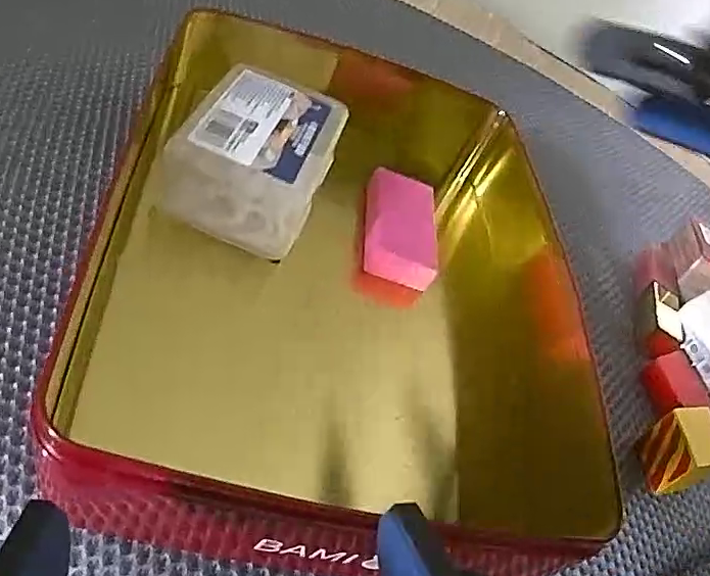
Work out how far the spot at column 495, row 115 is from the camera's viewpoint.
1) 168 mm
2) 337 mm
2

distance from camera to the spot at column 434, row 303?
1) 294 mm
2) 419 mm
1

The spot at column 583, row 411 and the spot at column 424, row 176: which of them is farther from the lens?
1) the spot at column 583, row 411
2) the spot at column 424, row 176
2

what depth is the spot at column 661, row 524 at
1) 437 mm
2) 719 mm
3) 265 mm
3

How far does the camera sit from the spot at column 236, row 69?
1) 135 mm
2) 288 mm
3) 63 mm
2

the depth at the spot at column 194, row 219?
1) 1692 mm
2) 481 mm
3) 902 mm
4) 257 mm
4

